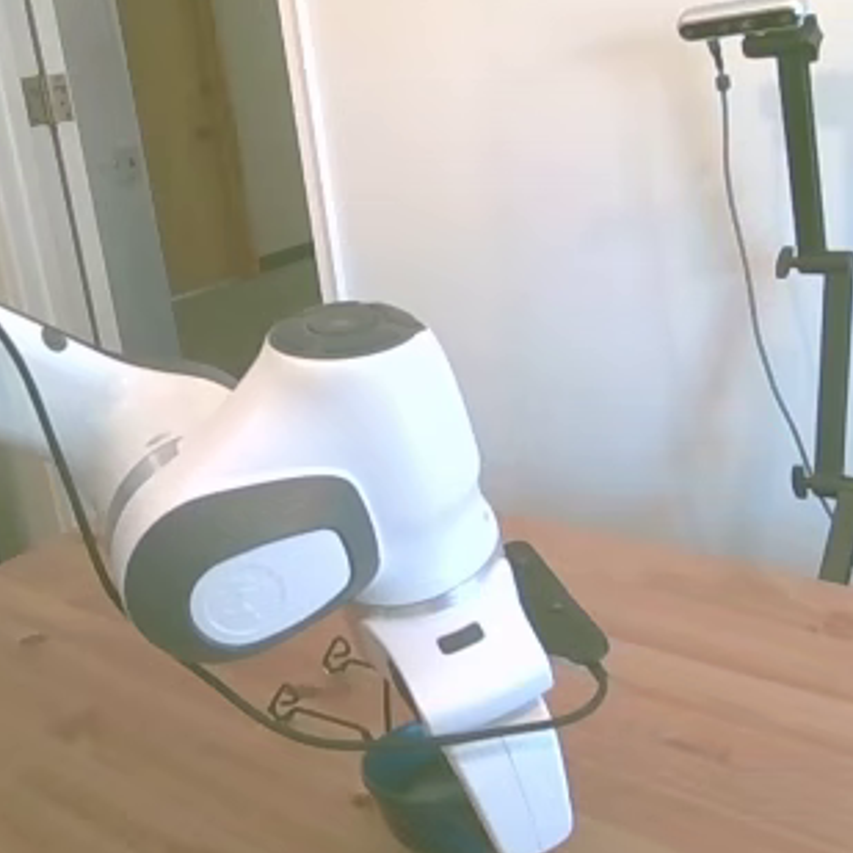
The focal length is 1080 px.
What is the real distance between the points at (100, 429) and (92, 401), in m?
0.01
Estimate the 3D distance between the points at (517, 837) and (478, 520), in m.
0.14
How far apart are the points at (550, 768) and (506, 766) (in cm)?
2.1
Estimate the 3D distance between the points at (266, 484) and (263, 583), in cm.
4.2
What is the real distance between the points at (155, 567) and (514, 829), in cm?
20.4
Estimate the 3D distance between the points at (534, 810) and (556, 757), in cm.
2.6
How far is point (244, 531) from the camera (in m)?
0.45
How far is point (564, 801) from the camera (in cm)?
49.3
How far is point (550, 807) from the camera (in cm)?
49.2
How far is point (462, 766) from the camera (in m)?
0.48
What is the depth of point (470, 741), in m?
0.48
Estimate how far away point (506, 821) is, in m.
0.49
